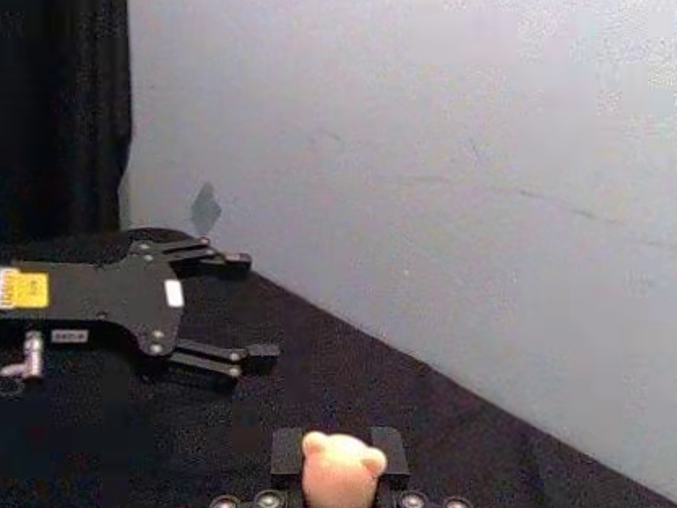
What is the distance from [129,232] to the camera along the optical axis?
82.8cm

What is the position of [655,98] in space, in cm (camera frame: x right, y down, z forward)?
(20.9, -10.3, 43.0)

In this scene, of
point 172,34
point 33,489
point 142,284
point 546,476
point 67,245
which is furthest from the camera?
point 172,34

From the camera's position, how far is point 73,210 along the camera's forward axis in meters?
0.926

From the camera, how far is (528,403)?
531mm

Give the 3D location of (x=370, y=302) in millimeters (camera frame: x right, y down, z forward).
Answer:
(32, 48, 644)

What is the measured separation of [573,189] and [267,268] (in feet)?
1.263

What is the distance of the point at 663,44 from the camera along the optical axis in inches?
16.55

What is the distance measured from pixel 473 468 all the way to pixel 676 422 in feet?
0.466

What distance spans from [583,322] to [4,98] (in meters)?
0.813

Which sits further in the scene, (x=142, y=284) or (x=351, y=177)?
(x=351, y=177)

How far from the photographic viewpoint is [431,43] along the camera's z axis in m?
0.547

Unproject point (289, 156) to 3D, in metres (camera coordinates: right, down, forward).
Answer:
(-0.054, -0.107, 0.699)

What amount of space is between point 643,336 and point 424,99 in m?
0.260

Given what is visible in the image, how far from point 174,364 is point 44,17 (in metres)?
0.754

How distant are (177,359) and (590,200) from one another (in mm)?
316

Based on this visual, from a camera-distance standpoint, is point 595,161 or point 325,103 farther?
point 325,103

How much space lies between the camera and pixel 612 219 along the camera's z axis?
1.516 feet

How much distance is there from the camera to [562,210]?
0.488 m

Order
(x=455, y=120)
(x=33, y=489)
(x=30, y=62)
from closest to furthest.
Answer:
(x=33, y=489), (x=455, y=120), (x=30, y=62)

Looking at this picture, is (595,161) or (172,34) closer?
(595,161)

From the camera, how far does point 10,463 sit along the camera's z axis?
0.401 meters

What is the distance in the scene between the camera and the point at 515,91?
0.500 meters
